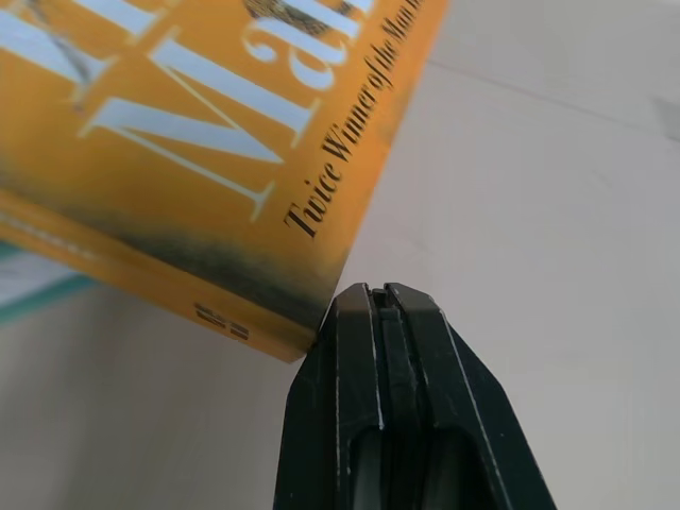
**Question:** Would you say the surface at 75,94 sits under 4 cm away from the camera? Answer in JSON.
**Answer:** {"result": false}

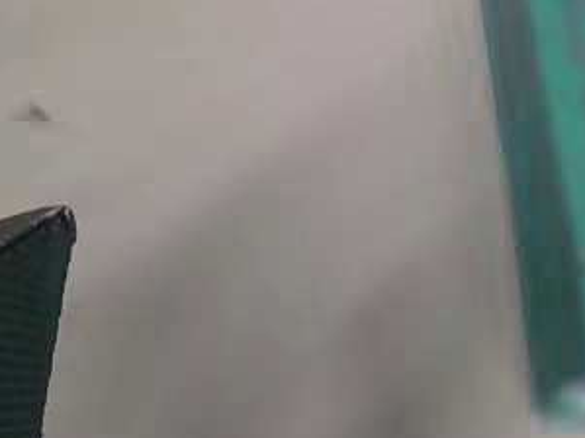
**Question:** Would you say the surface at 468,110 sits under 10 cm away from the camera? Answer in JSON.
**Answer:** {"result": false}

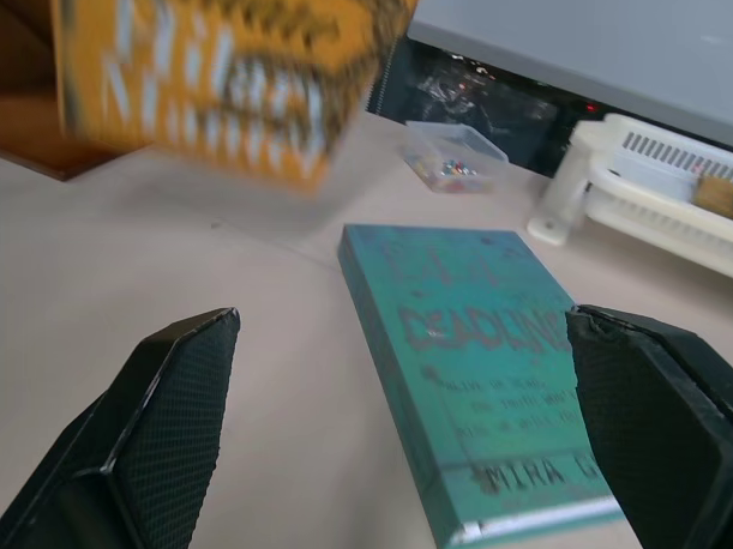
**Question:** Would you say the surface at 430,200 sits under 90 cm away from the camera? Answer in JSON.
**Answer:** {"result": true}

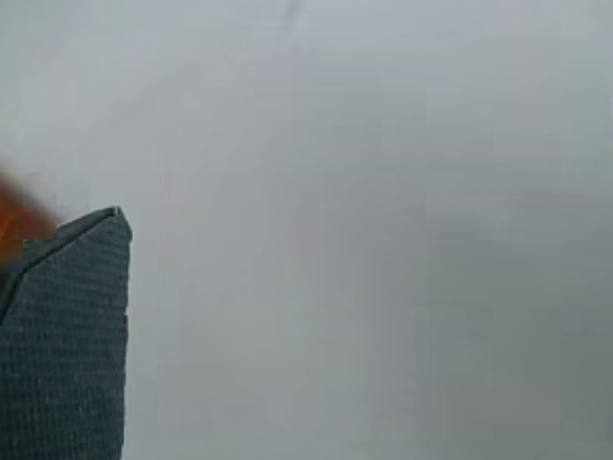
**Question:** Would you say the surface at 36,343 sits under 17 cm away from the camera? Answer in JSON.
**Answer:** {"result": true}

